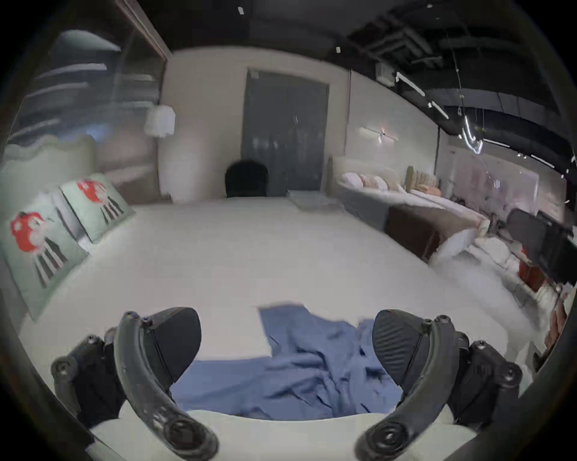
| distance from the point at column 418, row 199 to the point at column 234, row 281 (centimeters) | 307 |
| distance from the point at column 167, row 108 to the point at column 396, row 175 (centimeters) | 421 |
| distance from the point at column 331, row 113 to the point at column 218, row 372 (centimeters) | 339 |
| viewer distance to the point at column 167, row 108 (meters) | 1.26 |
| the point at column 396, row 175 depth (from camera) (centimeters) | 317 |
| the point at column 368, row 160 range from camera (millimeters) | 3067 |
